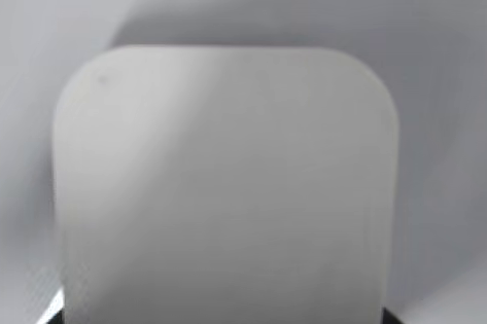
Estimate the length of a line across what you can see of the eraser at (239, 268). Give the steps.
Real size ≈ 5.9 cm
Opposite edges: (63, 268), (387, 268)
Size in the image = 387 - 63 = 324 px
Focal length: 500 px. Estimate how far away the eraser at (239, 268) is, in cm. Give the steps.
Depth = focal length * real size / size in the image = 500 * 5.9 / 324 = 9.1 cm
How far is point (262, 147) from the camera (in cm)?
8.6
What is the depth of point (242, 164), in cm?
8.6
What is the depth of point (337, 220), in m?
0.089
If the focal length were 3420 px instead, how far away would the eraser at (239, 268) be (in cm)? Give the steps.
Depth = focal length * real size / size in the image = 3420 * 5.9 / 324 = 62.3 cm
